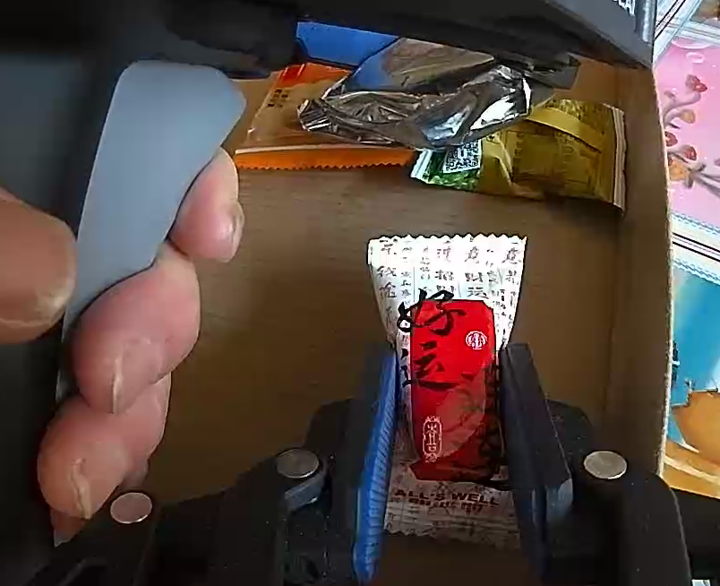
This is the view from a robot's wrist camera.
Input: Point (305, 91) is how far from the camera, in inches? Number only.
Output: 8.0
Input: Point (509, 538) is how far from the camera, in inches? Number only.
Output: 4.3
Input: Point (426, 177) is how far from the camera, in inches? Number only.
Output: 6.9
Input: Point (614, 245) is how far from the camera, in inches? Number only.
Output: 6.1
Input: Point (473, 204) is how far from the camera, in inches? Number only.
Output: 6.9
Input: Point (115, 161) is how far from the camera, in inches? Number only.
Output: 2.9
